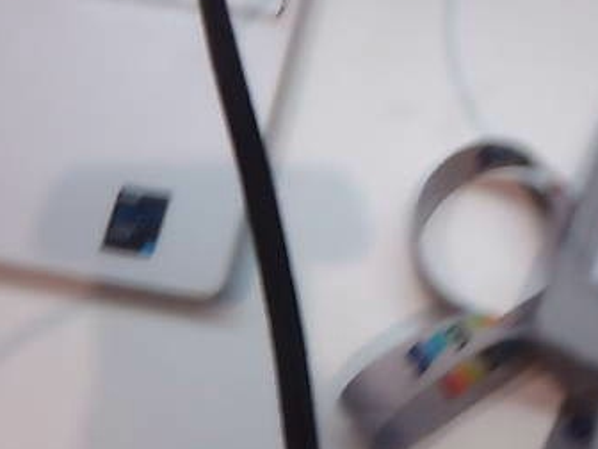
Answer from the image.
- Give me the depth of the point at (x=244, y=373).
- About 21.4 cm.
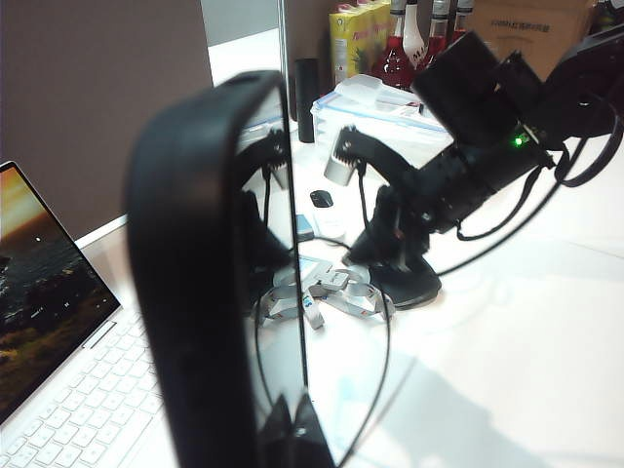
- Give me the depth of the point at (x=59, y=359).
- About 46.6 cm.
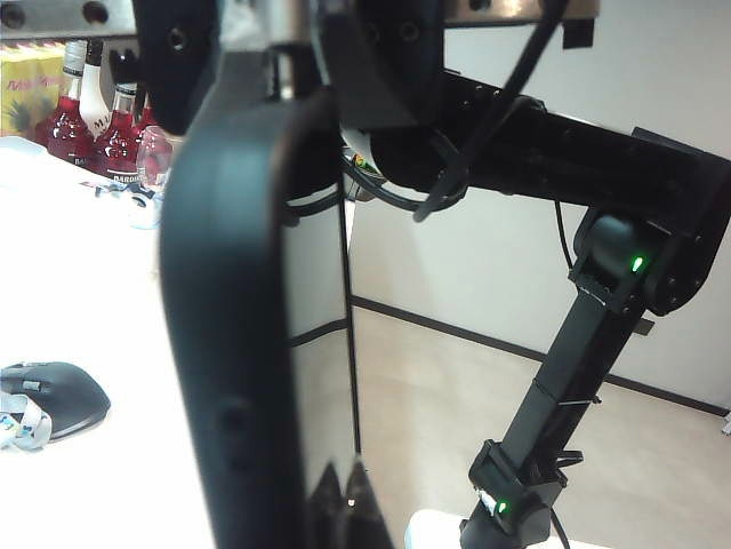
- Give me the depth of the point at (x=43, y=263).
- About 73.0 cm.
